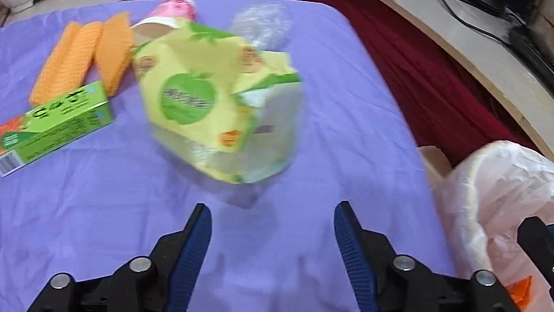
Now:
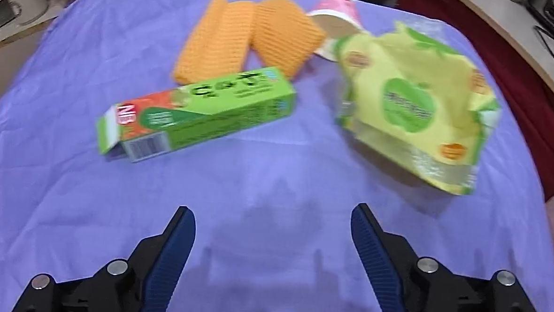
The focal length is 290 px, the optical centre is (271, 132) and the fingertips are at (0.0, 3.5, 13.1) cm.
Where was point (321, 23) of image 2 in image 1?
[143, 32]
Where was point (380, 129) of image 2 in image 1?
[161, 126]
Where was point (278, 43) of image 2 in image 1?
[107, 59]
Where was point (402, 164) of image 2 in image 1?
[182, 157]
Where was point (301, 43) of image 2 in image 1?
[120, 56]
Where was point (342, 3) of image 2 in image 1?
[172, 6]
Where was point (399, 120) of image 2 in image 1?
[176, 114]
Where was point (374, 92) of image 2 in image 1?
[154, 92]
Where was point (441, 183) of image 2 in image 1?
[216, 173]
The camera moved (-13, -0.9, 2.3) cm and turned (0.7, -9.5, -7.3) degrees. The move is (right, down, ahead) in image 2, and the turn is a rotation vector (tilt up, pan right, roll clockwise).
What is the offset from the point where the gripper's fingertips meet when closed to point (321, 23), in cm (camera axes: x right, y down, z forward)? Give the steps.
Match in image 1: (143, 32)
Lens distortion: too large to triangulate
Depth by eye ≈ 29.3 cm
Right of the camera ≈ 5.4 cm
Down from the camera ≈ -11.7 cm
From the fingertips = (right, down, depth) − fingertips = (5.4, -11.7, 29.3) − (0.0, 3.5, 13.1) = (5.4, -15.2, 16.2) cm
Between the fingers? no
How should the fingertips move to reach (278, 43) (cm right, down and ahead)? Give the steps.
Match in image 1: (107, 59)
Lens distortion: too large to triangulate
Depth by eye ≈ 28.8 cm
Right of the camera ≈ 0.7 cm
Down from the camera ≈ -9.1 cm
From the fingertips = (right, down, depth) − fingertips = (0.7, -9.1, 28.8) − (0.0, 3.5, 13.1) = (0.7, -12.6, 15.7) cm
Between the fingers? no
